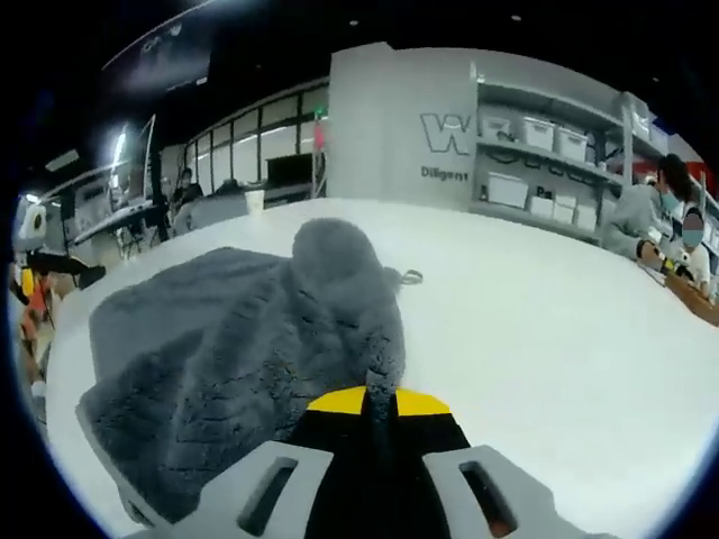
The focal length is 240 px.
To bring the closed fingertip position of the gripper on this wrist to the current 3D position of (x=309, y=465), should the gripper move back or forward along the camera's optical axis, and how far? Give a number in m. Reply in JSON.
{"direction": "back", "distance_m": 0.077}

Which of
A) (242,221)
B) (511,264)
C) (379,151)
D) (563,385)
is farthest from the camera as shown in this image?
(379,151)

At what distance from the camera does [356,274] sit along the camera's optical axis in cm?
22.3

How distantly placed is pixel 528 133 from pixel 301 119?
10.511 feet

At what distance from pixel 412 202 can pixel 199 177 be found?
5270mm

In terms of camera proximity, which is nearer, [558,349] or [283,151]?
[558,349]

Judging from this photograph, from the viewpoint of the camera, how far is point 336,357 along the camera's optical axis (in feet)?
0.476

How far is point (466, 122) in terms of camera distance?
76.16 inches

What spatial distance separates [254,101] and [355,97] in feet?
7.880

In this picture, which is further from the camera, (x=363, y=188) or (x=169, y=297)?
(x=363, y=188)

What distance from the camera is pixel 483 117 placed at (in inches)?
59.64

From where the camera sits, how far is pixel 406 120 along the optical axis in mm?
2154

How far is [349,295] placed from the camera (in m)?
0.195

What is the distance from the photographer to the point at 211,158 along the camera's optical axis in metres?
3.990

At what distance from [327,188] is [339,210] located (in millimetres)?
2141

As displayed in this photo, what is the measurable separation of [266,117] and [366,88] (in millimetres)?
2257

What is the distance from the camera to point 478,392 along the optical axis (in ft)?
0.468

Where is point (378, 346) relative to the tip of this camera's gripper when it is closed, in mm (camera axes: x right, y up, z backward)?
(-8, 13, -22)

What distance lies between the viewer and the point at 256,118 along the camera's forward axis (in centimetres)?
325.2

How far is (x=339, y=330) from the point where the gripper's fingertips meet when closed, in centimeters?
5.4

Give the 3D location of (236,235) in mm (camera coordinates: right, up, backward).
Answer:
(-335, 110, -507)

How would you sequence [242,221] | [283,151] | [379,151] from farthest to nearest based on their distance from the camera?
[283,151]
[379,151]
[242,221]

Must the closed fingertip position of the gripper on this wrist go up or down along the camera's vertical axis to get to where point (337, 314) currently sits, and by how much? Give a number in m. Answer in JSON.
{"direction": "up", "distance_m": 0.029}

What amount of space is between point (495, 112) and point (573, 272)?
228.5cm

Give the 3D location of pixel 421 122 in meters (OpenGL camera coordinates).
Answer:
(0.522, 1.691, -2.113)

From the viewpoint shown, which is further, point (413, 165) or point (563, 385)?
point (413, 165)

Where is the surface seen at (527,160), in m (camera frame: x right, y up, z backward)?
(1.568, 1.223, -1.814)
